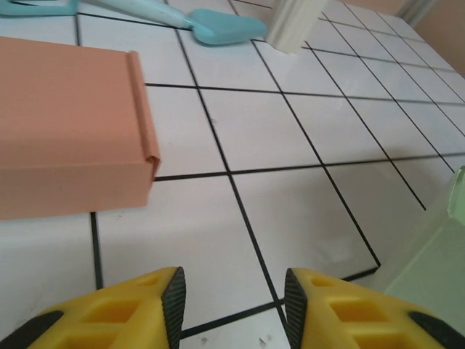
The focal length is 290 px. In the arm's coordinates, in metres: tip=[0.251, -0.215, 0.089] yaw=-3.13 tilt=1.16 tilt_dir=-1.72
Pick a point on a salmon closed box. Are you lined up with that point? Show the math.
Salmon closed box: pixel (65, 123)
Going straight down, the gripper lands at: (180, 328)
Error right in the image ~ -0.082 m
Error up in the image ~ 0.085 m
Image right, in the arm's axes = (cos(yaw), sin(yaw)) = (cos(-3.13), sin(-3.13)) = (-1.000, -0.012)
Image up, in the arm's axes = (-sin(yaw), cos(yaw)) = (0.012, -1.000)
Move = error right * image right + error up * image up = -0.082 * (-1.000, -0.012) + 0.085 * (0.012, -1.000) = (0.083, -0.084) m
Goal = tip + move = (0.251, -0.215) + (0.083, -0.084) = (0.334, -0.299) m
Length of the move = sqrt(0.083**2 + (-0.084)**2) = 0.118 m
Lined up (within 0.02 m)? 0.118 >= 0.02, so no
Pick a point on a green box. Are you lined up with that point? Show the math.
Green box: pixel (436, 269)
Going straight down, the gripper lands at: (180, 328)
Error right in the image ~ 0.110 m
Error up in the image ~ 0.021 m
Image right, in the arm's axes = (cos(yaw), sin(yaw)) = (cos(-3.13), sin(-3.13)) = (-1.000, -0.012)
Image up, in the arm's axes = (-sin(yaw), cos(yaw)) = (0.012, -1.000)
Move = error right * image right + error up * image up = 0.110 * (-1.000, -0.012) + 0.021 * (0.012, -1.000) = (-0.110, -0.022) m
Goal = tip + move = (0.251, -0.215) + (-0.110, -0.022) = (0.141, -0.237) m
Length of the move = sqrt((-0.110)**2 + (-0.022)**2) = 0.112 m
Lined up (within 0.02 m)? 0.112 >= 0.02, so no
